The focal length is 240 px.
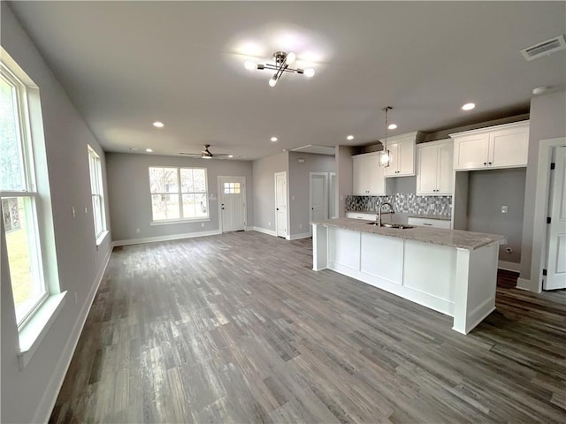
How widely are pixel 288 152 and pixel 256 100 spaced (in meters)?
3.96

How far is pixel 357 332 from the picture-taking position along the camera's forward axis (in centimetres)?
248

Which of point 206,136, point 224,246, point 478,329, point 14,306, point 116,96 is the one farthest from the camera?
point 224,246

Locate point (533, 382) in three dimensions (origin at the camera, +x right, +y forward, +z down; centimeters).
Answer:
(189, 181, 129)

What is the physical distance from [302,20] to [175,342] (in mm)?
2994

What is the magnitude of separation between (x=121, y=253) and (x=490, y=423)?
7028 mm

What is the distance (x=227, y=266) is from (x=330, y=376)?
3.20m

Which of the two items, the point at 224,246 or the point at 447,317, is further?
the point at 224,246

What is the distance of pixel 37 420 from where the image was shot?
1.45 meters

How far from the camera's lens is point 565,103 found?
299cm

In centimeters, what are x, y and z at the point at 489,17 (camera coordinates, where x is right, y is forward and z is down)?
(145, 169, -137)

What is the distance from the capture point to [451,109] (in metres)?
3.64

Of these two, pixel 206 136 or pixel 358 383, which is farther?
pixel 206 136

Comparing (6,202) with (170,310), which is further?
(170,310)

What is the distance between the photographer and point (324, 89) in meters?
2.83

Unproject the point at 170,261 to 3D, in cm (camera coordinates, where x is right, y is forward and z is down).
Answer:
(-243, 517, 108)

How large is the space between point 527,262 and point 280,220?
18.3 feet

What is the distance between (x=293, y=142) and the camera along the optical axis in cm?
586

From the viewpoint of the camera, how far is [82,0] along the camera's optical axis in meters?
1.47

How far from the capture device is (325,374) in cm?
193

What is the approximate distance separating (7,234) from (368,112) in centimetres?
411

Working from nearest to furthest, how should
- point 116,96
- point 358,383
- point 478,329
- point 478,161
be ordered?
point 358,383
point 478,329
point 116,96
point 478,161

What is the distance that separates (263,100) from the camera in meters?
3.13
